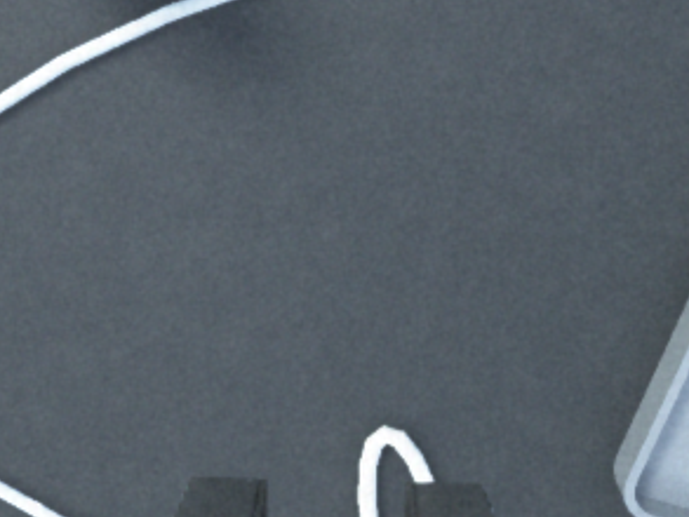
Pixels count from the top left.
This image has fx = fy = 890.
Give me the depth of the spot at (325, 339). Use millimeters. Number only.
306
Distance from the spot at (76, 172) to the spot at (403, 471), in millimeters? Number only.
155
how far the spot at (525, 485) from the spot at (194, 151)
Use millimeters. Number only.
168
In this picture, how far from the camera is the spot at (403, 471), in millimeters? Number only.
325
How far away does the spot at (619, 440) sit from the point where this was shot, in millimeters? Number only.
317
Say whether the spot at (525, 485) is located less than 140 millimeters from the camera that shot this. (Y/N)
N
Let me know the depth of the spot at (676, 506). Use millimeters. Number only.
321
